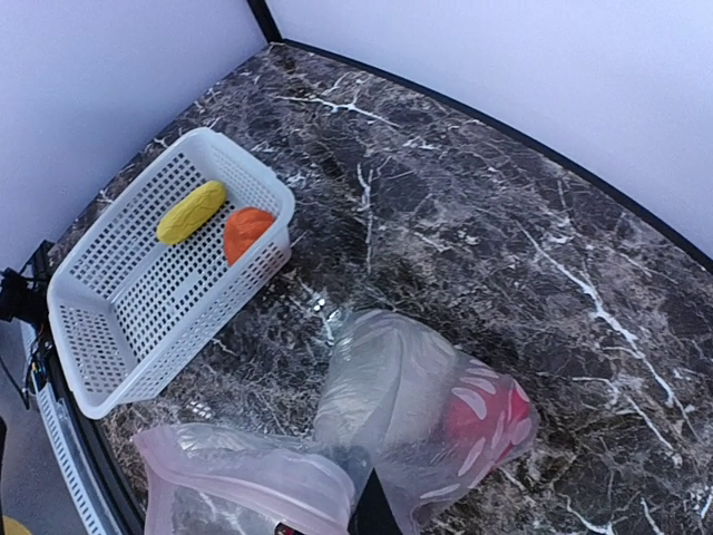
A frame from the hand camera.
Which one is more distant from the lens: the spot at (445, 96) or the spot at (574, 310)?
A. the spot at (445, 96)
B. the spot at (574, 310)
A. the spot at (445, 96)
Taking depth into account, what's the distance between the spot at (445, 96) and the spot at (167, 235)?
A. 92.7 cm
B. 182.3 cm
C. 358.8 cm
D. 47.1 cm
D. 47.1 cm
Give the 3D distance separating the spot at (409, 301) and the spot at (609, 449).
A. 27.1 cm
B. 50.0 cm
A. 27.1 cm
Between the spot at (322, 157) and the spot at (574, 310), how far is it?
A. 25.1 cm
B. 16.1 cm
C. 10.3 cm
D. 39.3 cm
D. 39.3 cm
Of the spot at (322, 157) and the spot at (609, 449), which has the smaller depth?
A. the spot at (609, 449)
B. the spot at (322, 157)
A. the spot at (609, 449)
